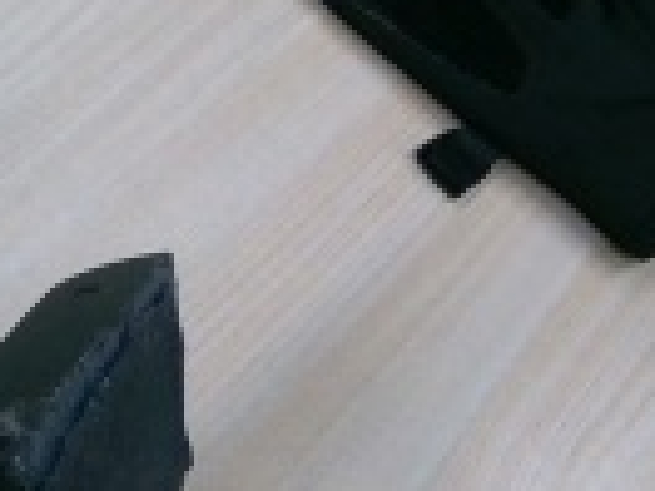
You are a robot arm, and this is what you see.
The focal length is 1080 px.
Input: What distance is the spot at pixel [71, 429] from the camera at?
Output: 7.6 cm
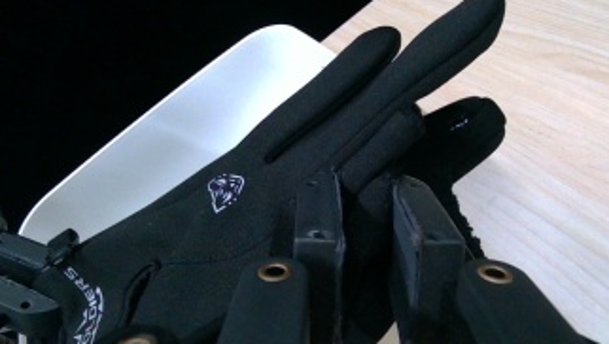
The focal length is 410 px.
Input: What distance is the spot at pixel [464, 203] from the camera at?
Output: 29.6 cm
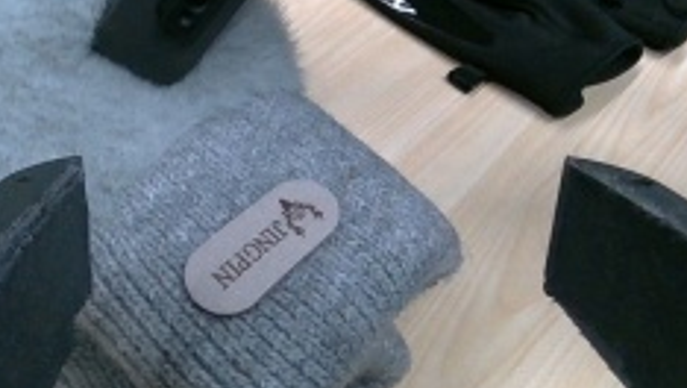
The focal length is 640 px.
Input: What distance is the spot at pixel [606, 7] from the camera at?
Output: 36.2 cm
